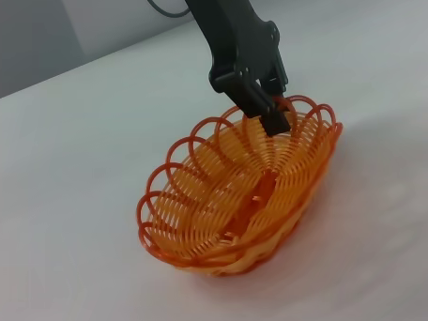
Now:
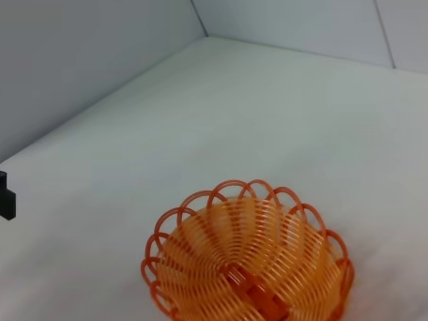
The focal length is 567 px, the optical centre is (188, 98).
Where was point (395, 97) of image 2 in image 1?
out of view
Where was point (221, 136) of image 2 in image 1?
[339, 62]
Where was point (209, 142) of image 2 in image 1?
[325, 65]
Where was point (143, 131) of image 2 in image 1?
hidden
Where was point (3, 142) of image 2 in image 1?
[104, 38]
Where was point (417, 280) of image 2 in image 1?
out of view
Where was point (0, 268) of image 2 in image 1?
[93, 147]
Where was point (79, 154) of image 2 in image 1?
[180, 60]
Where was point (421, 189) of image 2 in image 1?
out of view
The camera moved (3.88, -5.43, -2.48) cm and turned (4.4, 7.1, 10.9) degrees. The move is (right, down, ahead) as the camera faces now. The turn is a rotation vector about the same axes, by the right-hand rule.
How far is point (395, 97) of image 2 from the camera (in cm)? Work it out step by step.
Match in image 1: out of view, so can't triangulate
Estimated depth ≈ 54.1 cm
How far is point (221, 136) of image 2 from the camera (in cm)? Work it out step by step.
Match in image 1: (339, 62)
Lens distortion: small
Corrected for the turn = (339, 62) rotated by (-4.4, -7.1, -10.9) degrees = (261, 85)
Parallax in y = 85 − 136 = -51 px
Pixels from centre = 85 − 98 = -13 px
Depth = (focal length × move down − pixels from centre × move ahead) ÷ parallax = (567 × (-5.43) − (-13) × (-2.48)) ÷ (-51) = (-3078.81 − 32.24) ÷ (-51) = -3111.05 ÷ (-51) = 61.0 cm
